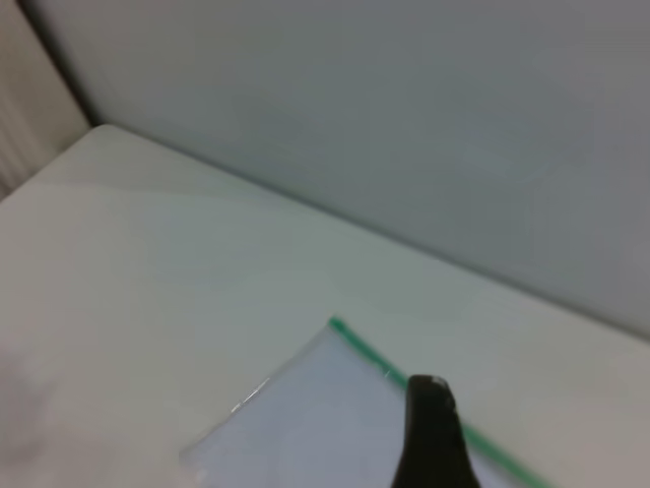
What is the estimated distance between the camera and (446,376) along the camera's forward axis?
671 mm

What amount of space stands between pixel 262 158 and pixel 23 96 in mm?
417

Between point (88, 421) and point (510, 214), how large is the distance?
20.26 inches

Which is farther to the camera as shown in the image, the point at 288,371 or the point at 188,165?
the point at 188,165

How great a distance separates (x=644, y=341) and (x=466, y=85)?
0.349 metres

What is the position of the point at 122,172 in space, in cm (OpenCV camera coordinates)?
(-30.8, -12.1, 97.2)

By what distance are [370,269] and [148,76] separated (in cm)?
41.3

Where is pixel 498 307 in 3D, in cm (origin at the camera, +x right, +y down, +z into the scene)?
(20.7, 6.7, 71.7)

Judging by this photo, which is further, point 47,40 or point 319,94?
point 47,40

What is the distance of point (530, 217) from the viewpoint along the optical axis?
628 millimetres

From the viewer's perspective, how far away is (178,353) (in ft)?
2.434

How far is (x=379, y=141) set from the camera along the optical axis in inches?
26.53

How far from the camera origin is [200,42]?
0.729 m

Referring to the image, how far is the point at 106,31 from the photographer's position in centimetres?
84.0

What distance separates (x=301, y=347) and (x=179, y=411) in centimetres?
15.3

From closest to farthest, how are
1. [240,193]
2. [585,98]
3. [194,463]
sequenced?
[585,98] → [194,463] → [240,193]

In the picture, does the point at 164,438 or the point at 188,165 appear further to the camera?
the point at 188,165

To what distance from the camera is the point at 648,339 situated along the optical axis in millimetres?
668

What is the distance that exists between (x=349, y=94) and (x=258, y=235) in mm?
272

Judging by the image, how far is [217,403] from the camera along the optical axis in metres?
0.692

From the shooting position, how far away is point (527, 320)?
2.298 feet

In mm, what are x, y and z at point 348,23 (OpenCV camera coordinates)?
(27, -206, 567)

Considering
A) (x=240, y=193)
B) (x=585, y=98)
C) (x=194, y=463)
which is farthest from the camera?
(x=240, y=193)
